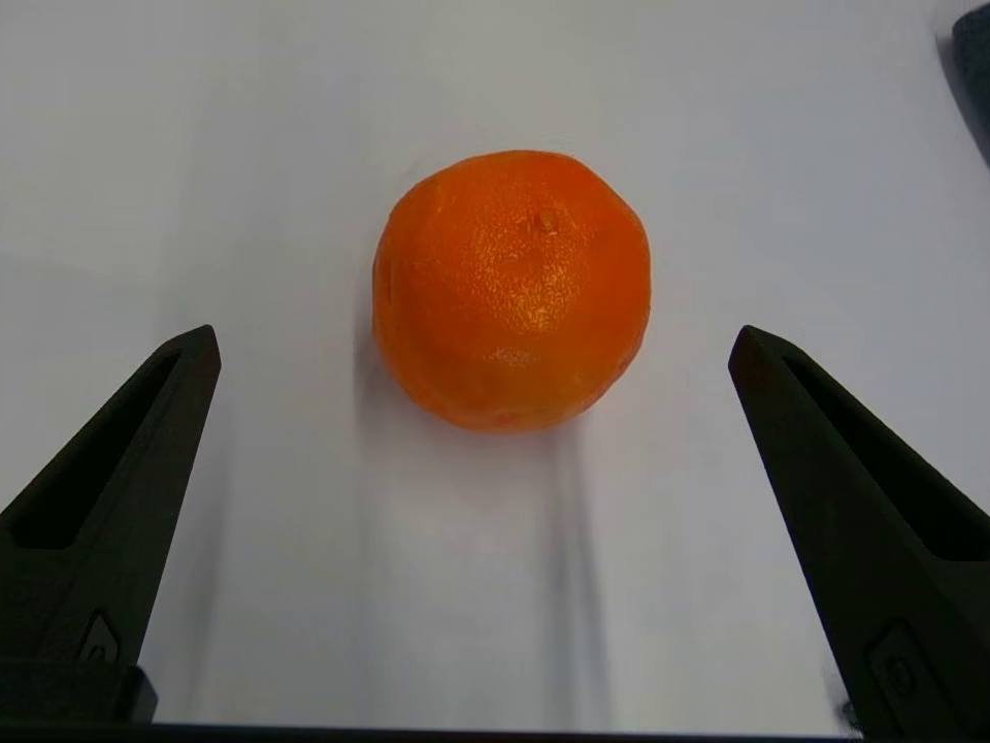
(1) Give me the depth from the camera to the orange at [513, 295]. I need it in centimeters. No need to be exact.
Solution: roughly 16 centimeters
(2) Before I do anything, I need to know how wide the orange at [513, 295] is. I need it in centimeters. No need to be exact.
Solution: roughly 7 centimeters
